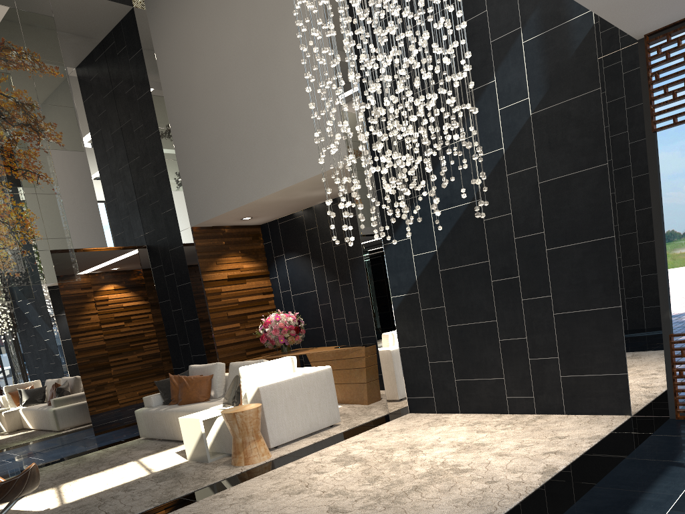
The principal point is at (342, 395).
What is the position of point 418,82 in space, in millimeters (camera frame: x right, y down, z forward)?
(521, -2146, 3957)

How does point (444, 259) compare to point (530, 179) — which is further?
point (444, 259)

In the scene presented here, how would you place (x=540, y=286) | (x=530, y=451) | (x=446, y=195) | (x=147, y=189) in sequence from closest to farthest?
(x=530, y=451) → (x=540, y=286) → (x=446, y=195) → (x=147, y=189)

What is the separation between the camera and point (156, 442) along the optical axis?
24.0 feet

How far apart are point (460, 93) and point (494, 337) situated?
2.22 m

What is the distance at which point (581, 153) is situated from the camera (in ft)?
15.1

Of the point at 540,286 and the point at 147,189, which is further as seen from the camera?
the point at 147,189

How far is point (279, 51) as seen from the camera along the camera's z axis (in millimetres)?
6526

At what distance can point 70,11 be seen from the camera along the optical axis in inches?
317

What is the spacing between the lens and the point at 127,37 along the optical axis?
846 centimetres

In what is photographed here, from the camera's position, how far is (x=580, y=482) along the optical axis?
356 centimetres

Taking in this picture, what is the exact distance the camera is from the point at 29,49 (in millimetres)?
7344

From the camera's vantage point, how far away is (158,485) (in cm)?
519

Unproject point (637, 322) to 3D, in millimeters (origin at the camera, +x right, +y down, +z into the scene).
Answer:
(2362, -587, 4612)

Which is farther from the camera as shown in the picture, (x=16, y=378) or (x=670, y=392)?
(x=16, y=378)

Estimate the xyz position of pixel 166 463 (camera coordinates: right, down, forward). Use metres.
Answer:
(-1.84, 0.71, 6.04)

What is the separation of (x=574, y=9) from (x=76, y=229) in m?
7.15

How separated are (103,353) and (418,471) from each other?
9395mm

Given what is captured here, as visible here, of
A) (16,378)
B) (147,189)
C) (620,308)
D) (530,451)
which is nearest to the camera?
(530,451)

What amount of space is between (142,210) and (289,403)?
5.28 meters

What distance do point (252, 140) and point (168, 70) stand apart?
2039 mm

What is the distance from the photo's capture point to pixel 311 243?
867 cm

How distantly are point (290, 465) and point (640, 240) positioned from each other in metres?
3.37
